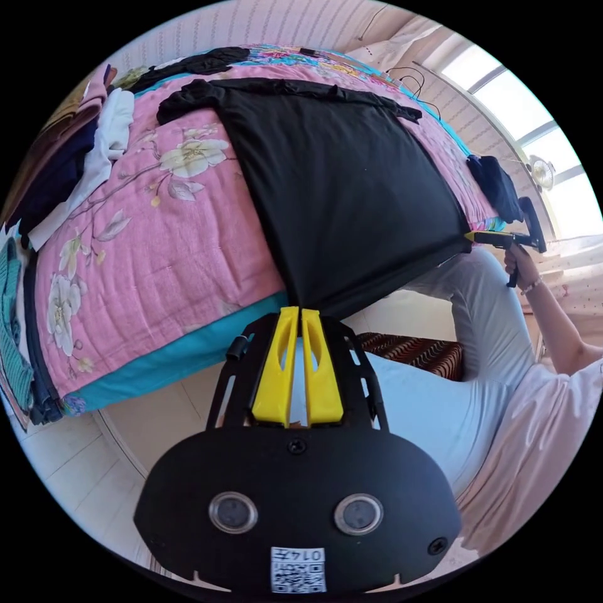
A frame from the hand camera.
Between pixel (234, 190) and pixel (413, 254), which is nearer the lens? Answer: Of pixel (413, 254) and pixel (234, 190), the one in front from the camera's view is pixel (234, 190).
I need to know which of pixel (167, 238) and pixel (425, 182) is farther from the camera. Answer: Seen from the camera, of pixel (167, 238) and pixel (425, 182) the further one is pixel (425, 182).
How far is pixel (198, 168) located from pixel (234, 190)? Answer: Measured in 3D, the distance from pixel (198, 168) to pixel (234, 190) is 7.7 cm.
